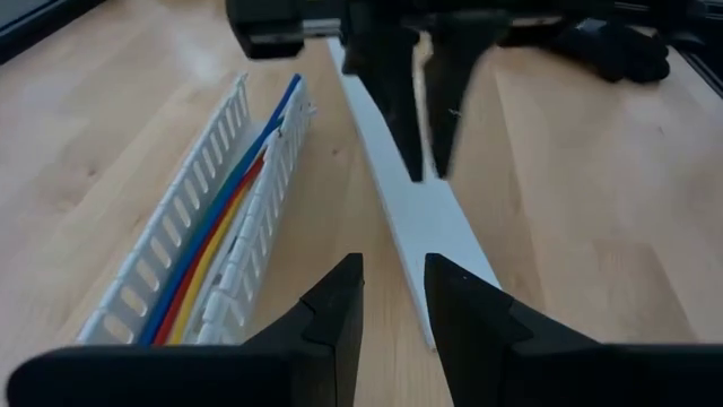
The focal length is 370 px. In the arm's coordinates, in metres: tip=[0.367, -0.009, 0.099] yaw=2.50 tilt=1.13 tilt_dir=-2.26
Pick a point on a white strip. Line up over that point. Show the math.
White strip: at (430, 227)
Spot straight below the gripper: (367, 383)
Offset right in the image: about 0.042 m
Offset up in the image: about 0.098 m
Image right, in the arm's axes = (cos(yaw), sin(yaw)) = (cos(2.50), sin(2.50)) = (-0.801, 0.598)
Image up, in the arm's axes = (-sin(yaw), cos(yaw)) = (-0.598, -0.801)
Move = offset right * image right + offset up * image up = 0.042 * (-0.801, 0.598) + 0.098 * (-0.598, -0.801) = (-0.092, -0.053) m
New position = tip + move = (0.367, -0.009) + (-0.092, -0.053) = (0.275, -0.062) m
Length of the move = sqrt((-0.092)^2 + (-0.053)^2) = 0.106 m
Lined up before the move (within 0.02 m)? 0.106 >= 0.02, so no
